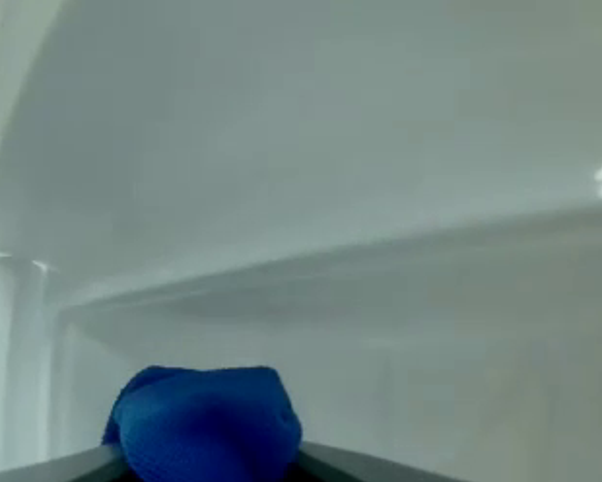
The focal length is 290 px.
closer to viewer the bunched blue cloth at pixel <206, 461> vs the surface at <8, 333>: The bunched blue cloth at pixel <206, 461>.
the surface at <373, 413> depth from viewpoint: 17.7 centimeters.
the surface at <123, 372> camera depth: 12.3 centimeters.
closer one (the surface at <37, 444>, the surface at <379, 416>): The surface at <37, 444>.
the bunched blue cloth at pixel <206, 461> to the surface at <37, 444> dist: 10.5 centimeters.
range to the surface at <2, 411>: 7.7 centimeters.
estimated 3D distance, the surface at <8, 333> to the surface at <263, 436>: 13.6 centimeters.
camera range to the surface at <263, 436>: 7.4 centimeters.
